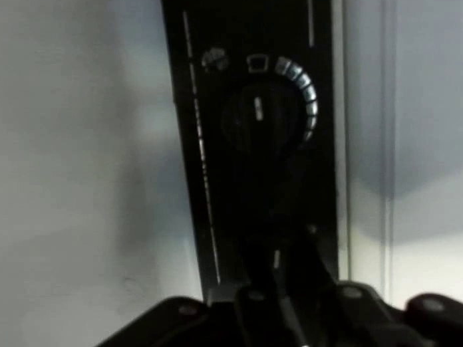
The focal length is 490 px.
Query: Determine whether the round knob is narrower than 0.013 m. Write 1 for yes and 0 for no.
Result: 0
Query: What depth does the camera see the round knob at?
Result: 0.150 m.
